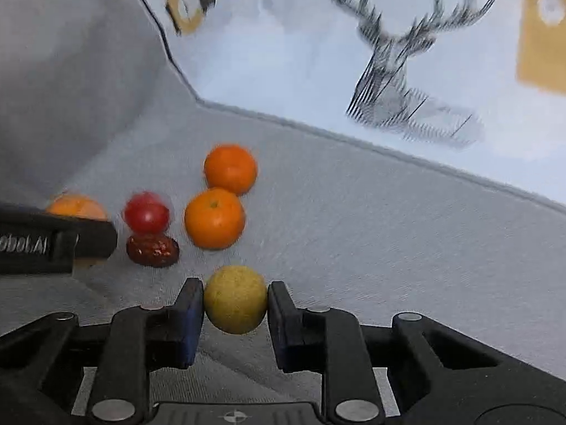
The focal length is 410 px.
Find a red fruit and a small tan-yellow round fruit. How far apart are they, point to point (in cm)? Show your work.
Red fruit: pixel (146, 213), depth ≈ 25.6 cm
Small tan-yellow round fruit: pixel (235, 295), depth ≈ 12.8 cm
Offset across the image ≈ 6.0 cm
Depth offset = 25.6 - 12.8 = 12.8 cm
Distance = √(offset across the image² + depth offset²) = √(6.0² + 12.8²) = 14.1 cm
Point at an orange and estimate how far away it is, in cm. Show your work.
Pixel: (213, 215)
Opposite edges: (205, 191), (224, 248)
Apparent size = √((224 - 205)² + (248 - 191)²) = 60 px
Real size ≈ 3.6 cm
Depth = focal length · real size / apparent size = 410 · 3.6 / 60 = 24.6 cm
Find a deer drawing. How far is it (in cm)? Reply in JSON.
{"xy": [382, 100], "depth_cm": 34.9}
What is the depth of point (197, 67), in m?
0.38
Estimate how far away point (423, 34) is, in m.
0.35
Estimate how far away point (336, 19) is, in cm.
39.4
